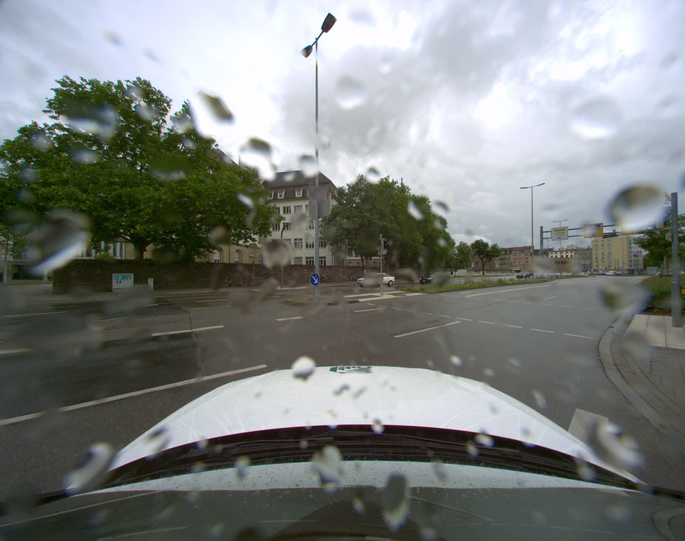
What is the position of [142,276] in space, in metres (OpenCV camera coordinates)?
(-15.93, 0.61, 19.88)

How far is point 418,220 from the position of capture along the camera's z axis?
4521cm

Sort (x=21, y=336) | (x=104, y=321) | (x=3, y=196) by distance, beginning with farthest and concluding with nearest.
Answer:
(x=3, y=196)
(x=104, y=321)
(x=21, y=336)

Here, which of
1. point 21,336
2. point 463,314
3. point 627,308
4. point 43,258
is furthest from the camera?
point 43,258

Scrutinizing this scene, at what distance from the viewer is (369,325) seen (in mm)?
6886

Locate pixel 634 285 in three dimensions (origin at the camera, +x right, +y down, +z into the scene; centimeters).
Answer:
(1140, 64, 1018)

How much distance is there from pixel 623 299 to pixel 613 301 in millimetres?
4064

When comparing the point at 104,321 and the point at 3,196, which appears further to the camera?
the point at 3,196

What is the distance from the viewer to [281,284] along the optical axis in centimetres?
2885

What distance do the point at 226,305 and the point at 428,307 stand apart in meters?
8.21

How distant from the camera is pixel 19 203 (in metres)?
16.0

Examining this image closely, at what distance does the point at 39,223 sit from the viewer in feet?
61.8

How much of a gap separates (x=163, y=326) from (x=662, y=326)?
42.0 ft

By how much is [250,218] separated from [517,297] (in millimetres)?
19290

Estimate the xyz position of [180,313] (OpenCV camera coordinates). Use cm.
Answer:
(-533, 140, 819)

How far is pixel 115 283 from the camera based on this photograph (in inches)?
726

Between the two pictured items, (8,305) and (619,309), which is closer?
(619,309)

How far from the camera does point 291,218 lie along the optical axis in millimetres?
48663

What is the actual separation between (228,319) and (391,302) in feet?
22.6

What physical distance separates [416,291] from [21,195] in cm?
2433

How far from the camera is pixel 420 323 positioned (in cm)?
726

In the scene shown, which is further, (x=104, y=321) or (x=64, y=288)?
(x=64, y=288)

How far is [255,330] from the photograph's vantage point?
6.07 meters
